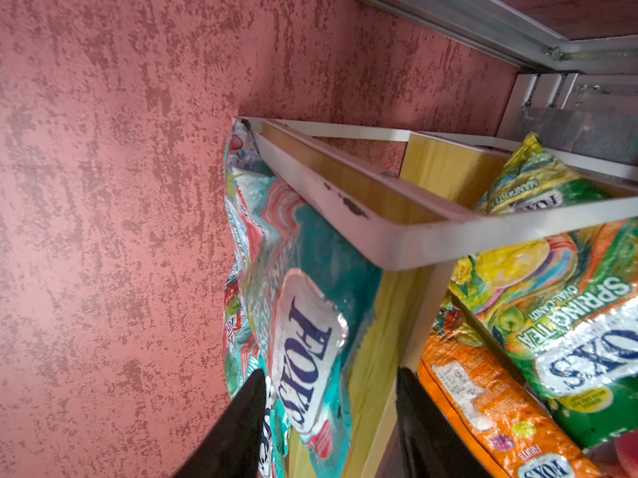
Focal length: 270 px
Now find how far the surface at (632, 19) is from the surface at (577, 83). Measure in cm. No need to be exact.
7 cm.

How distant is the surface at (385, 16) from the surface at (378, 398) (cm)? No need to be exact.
30 cm.

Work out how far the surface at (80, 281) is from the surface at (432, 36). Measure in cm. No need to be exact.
40 cm.

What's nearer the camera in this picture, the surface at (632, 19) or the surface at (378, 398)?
The surface at (378, 398).

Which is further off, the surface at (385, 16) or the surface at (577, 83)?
The surface at (577, 83).

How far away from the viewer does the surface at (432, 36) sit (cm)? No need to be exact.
28 cm.

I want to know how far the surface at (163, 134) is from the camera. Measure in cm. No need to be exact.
22 cm.

